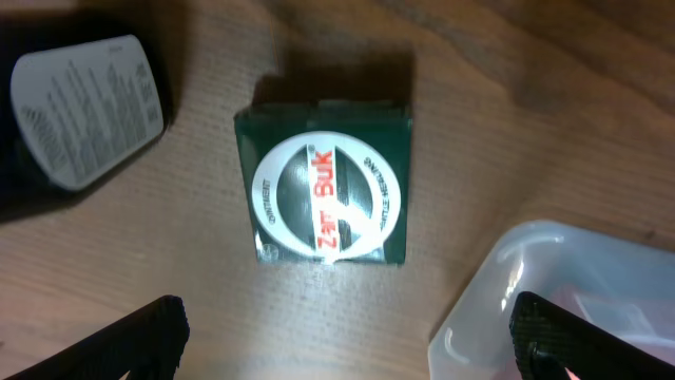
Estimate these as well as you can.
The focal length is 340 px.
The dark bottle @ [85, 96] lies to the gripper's left.
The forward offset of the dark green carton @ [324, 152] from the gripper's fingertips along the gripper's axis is 4.0 centimeters.
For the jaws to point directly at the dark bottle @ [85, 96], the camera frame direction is up.
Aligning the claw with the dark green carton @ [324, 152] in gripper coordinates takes 0.5 centimeters to the left and 3.2 centimeters up.
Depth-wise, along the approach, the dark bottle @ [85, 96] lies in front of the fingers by 2.4 centimeters.
